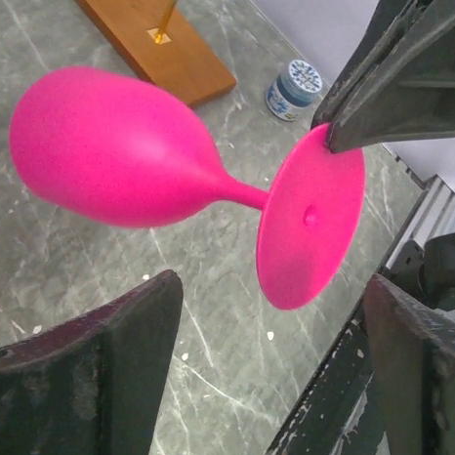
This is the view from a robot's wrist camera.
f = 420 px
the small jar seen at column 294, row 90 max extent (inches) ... 4
